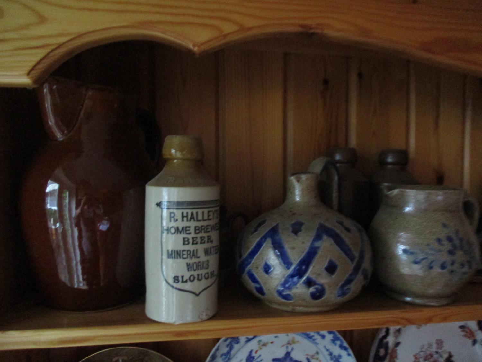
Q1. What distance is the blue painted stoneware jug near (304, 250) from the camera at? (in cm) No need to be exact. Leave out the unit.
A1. 55

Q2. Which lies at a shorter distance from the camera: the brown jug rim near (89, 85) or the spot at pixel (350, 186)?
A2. brown jug rim near (89, 85)

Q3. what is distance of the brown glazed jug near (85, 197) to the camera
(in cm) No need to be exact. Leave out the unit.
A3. 54

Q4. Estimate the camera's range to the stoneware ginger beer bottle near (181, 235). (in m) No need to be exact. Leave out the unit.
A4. 0.53

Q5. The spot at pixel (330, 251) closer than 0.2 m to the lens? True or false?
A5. false

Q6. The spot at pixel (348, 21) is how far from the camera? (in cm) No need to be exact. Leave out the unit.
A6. 54

